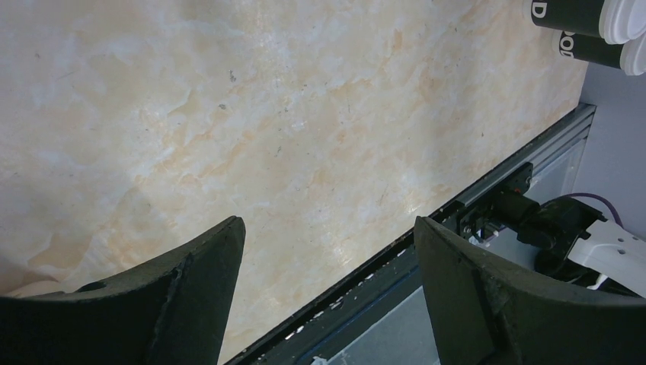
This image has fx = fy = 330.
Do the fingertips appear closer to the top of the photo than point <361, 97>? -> No.
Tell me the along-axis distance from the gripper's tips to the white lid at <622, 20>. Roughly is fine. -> About 27 cm.
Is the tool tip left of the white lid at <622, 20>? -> Yes.
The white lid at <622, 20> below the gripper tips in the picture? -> No.
